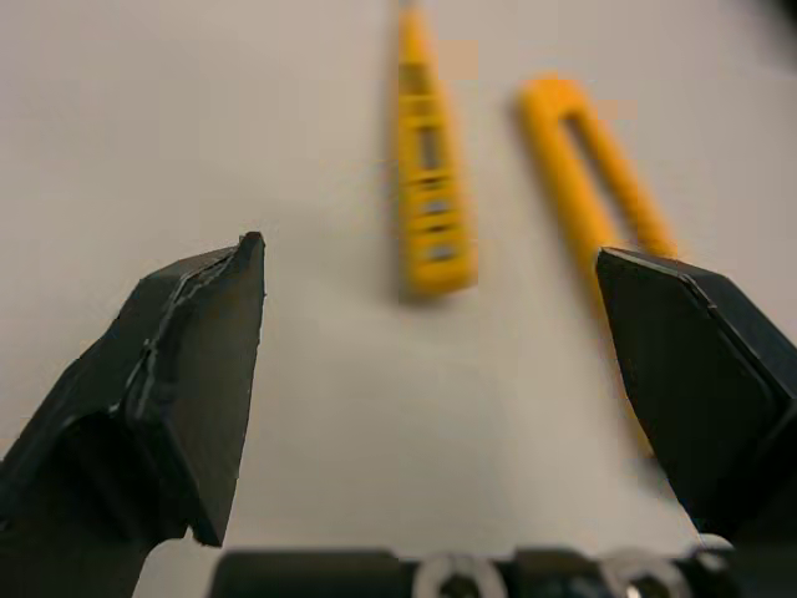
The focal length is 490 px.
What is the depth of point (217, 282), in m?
0.072
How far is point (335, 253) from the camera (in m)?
0.131
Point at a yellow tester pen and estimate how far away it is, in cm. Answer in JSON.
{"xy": [432, 227], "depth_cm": 13.1}
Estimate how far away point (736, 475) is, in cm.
6.0
